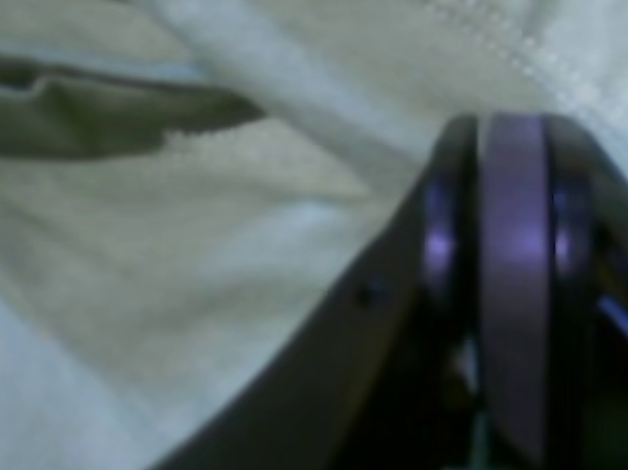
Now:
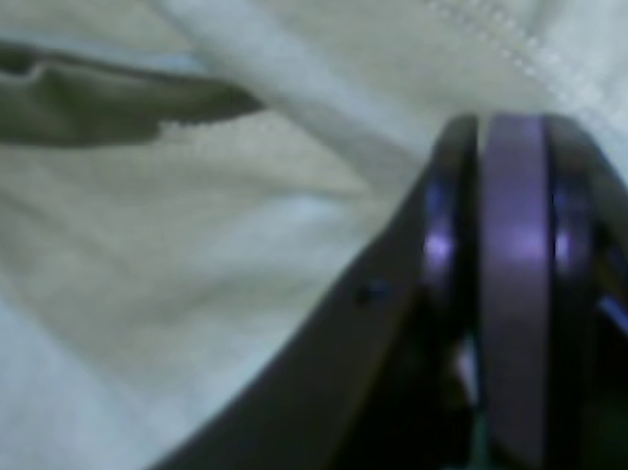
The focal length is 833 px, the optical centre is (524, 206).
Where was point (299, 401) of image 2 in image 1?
on the gripper
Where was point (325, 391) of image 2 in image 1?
on the gripper
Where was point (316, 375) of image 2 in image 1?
on the gripper
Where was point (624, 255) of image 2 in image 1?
on the gripper
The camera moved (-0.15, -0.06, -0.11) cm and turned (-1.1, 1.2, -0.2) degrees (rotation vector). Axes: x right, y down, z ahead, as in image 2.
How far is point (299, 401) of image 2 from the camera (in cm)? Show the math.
Match in image 1: it moves with the camera, so can't triangulate
Depth by eye ≈ 6.9 cm
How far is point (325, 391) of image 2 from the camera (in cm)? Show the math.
Match in image 1: it moves with the camera, so can't triangulate
Depth by eye ≈ 7.0 cm
